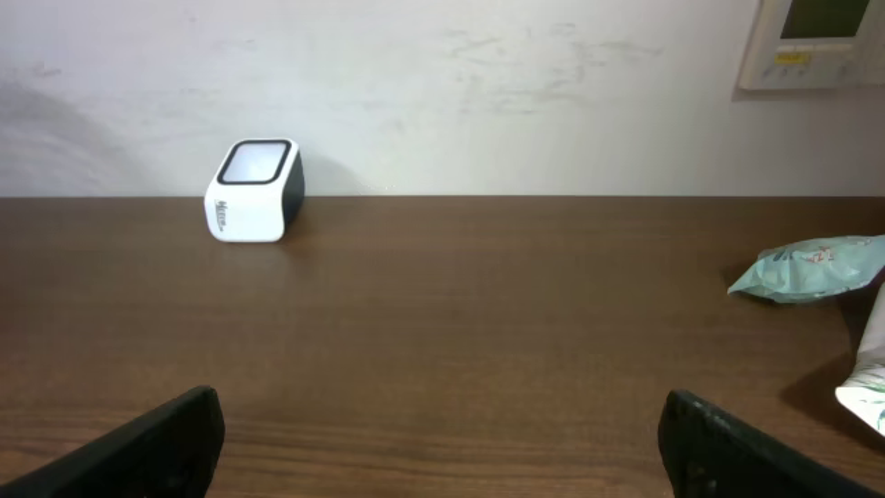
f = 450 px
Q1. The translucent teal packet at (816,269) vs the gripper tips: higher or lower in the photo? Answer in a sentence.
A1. In the photo, the translucent teal packet at (816,269) appears higher than the gripper tips.

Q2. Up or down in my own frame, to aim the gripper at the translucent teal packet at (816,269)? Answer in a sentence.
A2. To aim directly at the translucent teal packet at (816,269), the end effector must shift, in its own frame, down.

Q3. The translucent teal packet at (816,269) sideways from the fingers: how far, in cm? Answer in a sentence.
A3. With respect to the gripper tips, the lateral displacement of the translucent teal packet at (816,269) is 32.1 cm to the right.

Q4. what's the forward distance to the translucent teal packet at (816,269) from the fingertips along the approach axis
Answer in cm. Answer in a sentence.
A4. For the fingertips to be even with the translucent teal packet at (816,269), the arm must advance 26.8 cm.

